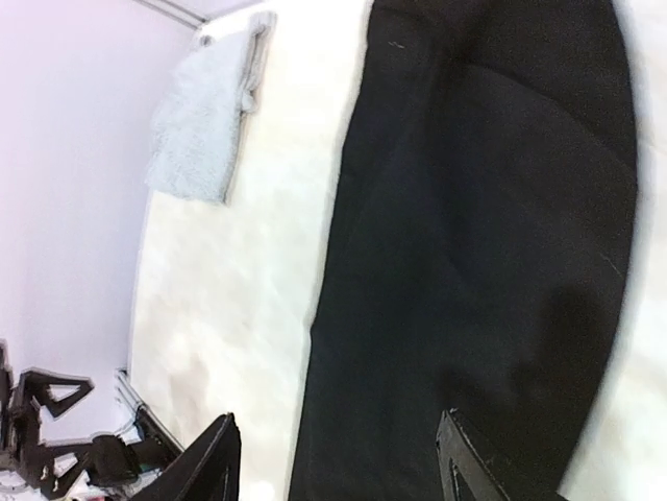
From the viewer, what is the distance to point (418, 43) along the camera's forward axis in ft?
0.936

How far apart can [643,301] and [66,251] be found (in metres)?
0.745

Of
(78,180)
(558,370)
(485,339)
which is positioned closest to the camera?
(558,370)

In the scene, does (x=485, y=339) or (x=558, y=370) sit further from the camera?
(x=485, y=339)

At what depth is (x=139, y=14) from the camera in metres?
0.480

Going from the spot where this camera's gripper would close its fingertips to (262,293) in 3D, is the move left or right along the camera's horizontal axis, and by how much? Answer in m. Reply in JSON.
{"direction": "left", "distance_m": 0.082}

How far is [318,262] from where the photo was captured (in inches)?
13.60

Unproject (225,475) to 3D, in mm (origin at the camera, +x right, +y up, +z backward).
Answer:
(-29, -60, -79)

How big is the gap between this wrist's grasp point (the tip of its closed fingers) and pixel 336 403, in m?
0.237

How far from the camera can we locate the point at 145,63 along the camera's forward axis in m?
0.524

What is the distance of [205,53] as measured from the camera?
46.0cm

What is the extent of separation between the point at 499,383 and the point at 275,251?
0.839 feet

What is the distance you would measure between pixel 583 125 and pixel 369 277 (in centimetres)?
21.1

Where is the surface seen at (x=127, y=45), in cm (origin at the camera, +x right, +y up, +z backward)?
(-36.9, 36.1, -48.6)

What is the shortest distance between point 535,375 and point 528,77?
226 millimetres

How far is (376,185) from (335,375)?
17.4cm

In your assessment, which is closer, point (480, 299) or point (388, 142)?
point (480, 299)

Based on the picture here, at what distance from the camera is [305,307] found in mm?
350

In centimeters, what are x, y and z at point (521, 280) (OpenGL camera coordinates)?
(13.7, -2.3, -23.7)

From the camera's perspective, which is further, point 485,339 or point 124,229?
point 124,229

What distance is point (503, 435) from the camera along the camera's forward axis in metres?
0.218

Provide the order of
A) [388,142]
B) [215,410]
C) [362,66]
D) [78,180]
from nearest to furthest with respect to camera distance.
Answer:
[388,142] < [362,66] < [215,410] < [78,180]

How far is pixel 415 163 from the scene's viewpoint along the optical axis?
279mm

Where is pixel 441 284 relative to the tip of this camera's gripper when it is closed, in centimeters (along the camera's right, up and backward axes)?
(7.9, 2.6, -16.7)

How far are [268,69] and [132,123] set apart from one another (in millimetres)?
306

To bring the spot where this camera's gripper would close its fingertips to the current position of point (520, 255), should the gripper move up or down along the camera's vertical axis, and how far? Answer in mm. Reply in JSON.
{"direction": "up", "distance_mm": 48}

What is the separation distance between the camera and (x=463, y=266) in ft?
0.830
